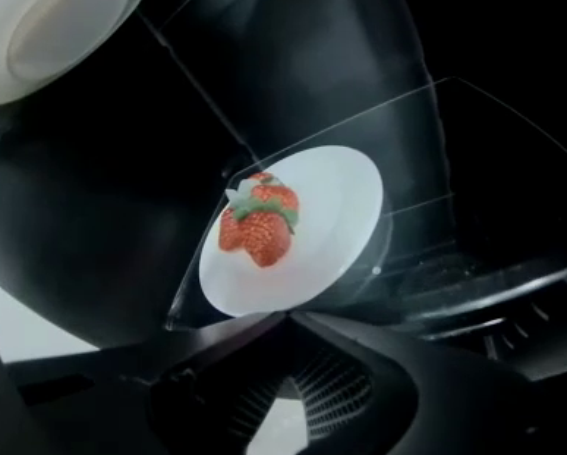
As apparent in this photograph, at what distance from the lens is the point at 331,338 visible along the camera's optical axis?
8.1cm

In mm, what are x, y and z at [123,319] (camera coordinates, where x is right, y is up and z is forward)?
(-132, -79, 157)

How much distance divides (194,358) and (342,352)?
4.9 cm

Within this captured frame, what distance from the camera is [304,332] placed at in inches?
3.79

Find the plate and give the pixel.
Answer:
[328,235]

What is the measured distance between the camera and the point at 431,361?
5.4cm

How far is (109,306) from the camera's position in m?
0.150

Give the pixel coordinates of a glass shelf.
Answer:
(482, 162)

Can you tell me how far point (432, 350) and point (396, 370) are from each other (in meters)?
0.016

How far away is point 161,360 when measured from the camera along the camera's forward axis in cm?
5.7

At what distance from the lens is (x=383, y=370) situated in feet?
0.189

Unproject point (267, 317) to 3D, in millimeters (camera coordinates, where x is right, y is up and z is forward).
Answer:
(-8, -42, 101)

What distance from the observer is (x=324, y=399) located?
3.29 inches

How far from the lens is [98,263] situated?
149 mm
